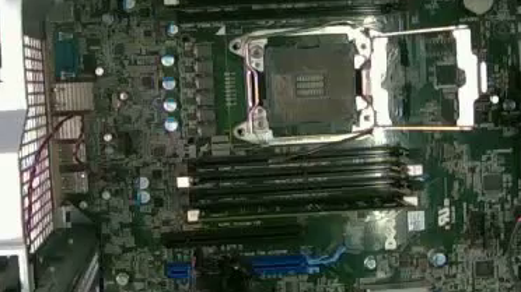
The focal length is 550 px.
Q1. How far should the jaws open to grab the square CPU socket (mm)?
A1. 59 millimetres

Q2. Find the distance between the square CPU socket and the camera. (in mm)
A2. 360 millimetres

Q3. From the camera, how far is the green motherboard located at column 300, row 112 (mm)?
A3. 360 millimetres

